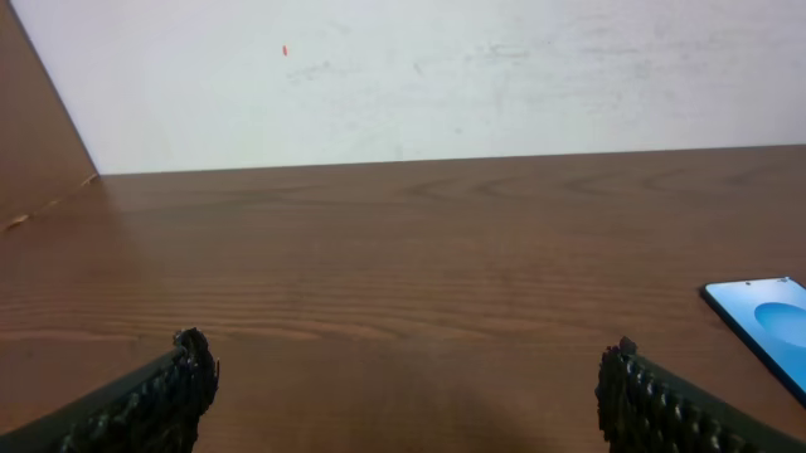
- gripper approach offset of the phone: 7.2 inches
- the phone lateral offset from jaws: right by 10.8 inches
